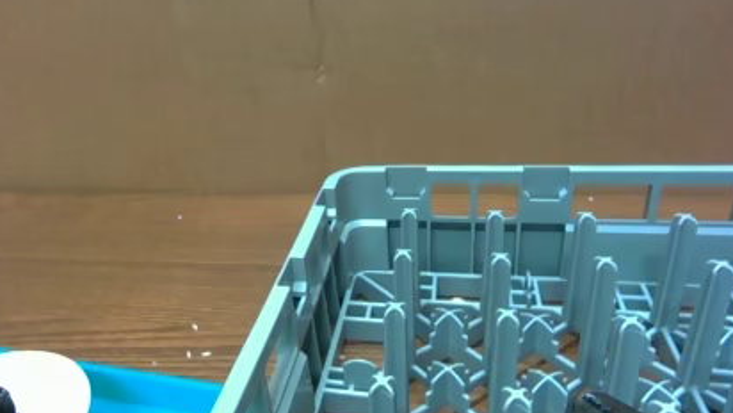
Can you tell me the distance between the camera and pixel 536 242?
0.431 meters

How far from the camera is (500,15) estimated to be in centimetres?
55.3

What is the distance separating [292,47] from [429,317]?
0.317m

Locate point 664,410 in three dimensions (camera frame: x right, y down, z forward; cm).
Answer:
(14.3, 9.9, 29.8)

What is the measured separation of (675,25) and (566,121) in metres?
0.118

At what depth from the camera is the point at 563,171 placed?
0.407 m

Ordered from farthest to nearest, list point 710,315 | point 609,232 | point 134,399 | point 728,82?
point 728,82
point 609,232
point 134,399
point 710,315

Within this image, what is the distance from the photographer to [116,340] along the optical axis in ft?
1.349

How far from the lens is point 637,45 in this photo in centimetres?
55.3

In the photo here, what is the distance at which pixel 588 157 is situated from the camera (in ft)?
1.974

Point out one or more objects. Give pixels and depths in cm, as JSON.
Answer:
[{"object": "bowl", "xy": [52, 404], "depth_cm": 28.3}, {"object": "brown cardboard wall", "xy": [298, 36], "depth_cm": 58.1}]

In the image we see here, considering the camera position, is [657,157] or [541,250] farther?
[657,157]

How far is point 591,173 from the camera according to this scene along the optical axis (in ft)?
1.325

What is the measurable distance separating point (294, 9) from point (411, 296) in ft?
1.078

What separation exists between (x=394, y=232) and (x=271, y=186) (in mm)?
258

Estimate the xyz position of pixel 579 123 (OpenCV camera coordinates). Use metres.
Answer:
(0.202, -0.080, 0.587)

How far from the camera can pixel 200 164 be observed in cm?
65.7

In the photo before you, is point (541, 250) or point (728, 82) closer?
point (541, 250)
